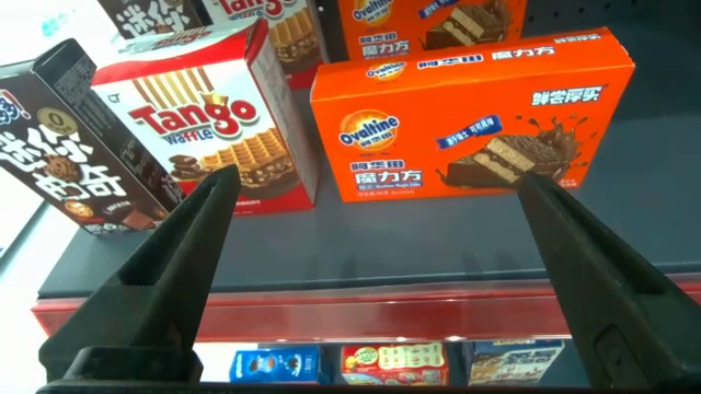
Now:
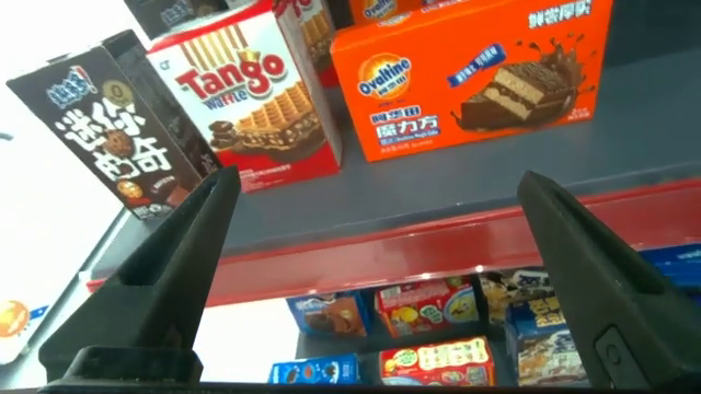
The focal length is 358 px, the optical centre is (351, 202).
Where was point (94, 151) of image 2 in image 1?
[34, 172]
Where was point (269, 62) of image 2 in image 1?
[239, 107]
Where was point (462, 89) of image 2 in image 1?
[452, 151]
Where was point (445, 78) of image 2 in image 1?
[434, 139]
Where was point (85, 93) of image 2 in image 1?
[16, 118]
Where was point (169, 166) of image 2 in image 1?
[123, 193]
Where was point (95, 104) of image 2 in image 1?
[30, 130]
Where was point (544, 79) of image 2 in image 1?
[538, 152]
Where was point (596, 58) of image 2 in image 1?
[594, 139]
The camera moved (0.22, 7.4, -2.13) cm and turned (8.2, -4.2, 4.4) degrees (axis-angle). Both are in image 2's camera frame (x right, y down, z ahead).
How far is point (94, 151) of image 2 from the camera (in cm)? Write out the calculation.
In image 1: (34, 172)
Lens distortion: small
Corrected for the turn = (34, 172) rotated by (-8.2, 4.2, -4.4) degrees = (78, 246)
Disparity in y = 246 - 151 = 95 px
Pixels from centre = 246 - 202 = 44 px
Depth = (focal length · move down - pixels from centre · move ahead) / disparity = (358 · 7.4 - 44 · (-2.13)) / 95 = (2649.2 - (-93.72)) / 95 = 2742.92 / 95 = 28.9 cm
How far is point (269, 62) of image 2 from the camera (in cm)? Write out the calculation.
In image 1: (239, 107)
Lens distortion: small
Corrected for the turn = (239, 107) rotated by (-8.2, 4.2, -4.4) degrees = (265, 169)
Disparity in y = 169 - 62 = 107 px
Pixels from centre = 169 - 202 = -33 px
Depth = (focal length · move down - pixels from centre · move ahead) / disparity = (358 · 7.4 - (-33) · (-2.13)) / 107 = (2649.2 - 70.29) / 107 = 2578.91 / 107 = 24.1 cm
